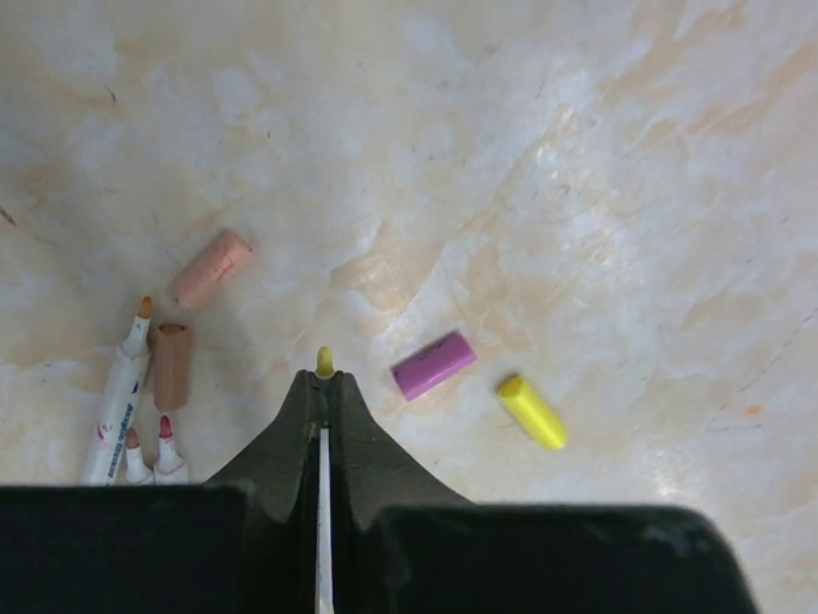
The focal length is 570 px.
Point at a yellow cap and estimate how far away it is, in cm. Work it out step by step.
Position in the image: (521, 400)
Edge pixels: (505, 381), (562, 447)
Apparent span = sqrt((562 - 505)**2 + (447 - 381)**2) = 87 px
Actual span ~ 3.3 cm
Distance = focal length * actual span / apparent span = 570 * 3.3 / 87 = 21.6 cm
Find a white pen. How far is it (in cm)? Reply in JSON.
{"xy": [130, 358], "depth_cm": 20.0}
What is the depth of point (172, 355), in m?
0.202
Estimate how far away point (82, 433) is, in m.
0.219
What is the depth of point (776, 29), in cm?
18.7
